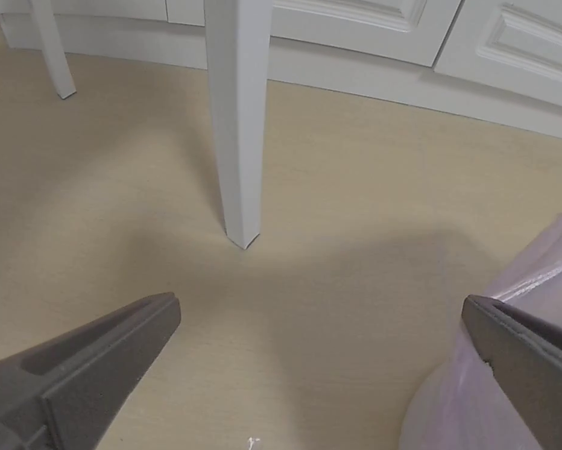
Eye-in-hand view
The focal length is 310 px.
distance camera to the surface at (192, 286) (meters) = 0.307
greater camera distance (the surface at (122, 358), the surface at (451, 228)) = surface at (451, 228)
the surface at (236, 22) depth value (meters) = 0.120
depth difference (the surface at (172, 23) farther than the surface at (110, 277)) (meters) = 0.092
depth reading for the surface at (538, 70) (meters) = 0.345
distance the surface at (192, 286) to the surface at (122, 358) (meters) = 0.235
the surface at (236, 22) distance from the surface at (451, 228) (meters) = 0.349
